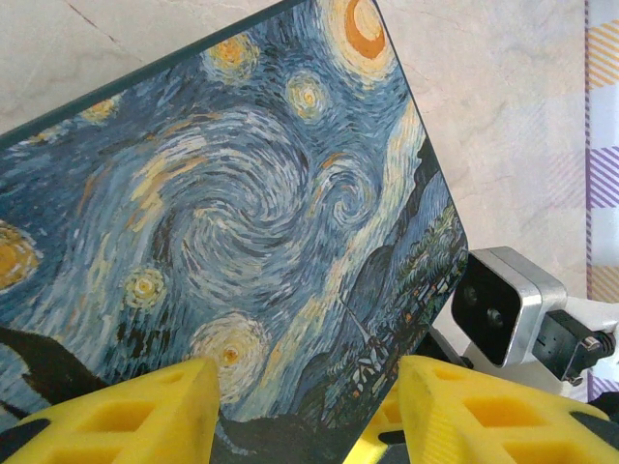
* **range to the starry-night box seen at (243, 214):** 96 mm
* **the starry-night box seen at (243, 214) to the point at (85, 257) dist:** 37 mm
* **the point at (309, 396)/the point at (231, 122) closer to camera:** the point at (231, 122)
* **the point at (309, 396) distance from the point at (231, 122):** 81 mm
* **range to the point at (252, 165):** 98 mm
